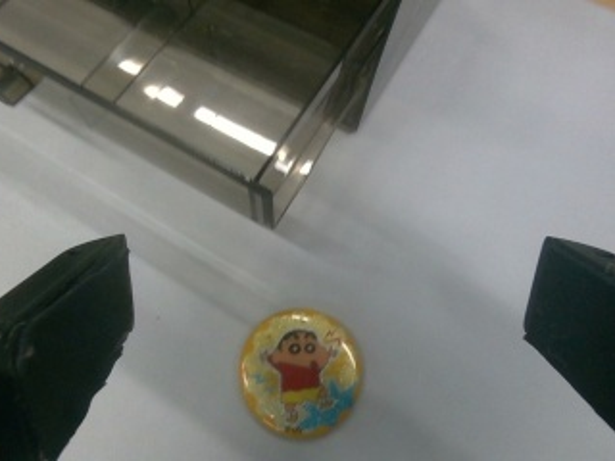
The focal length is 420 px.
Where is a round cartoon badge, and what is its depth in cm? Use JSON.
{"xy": [302, 365], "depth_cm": 15.0}
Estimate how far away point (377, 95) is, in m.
0.208
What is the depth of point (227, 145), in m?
0.192
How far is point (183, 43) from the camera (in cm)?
20.7
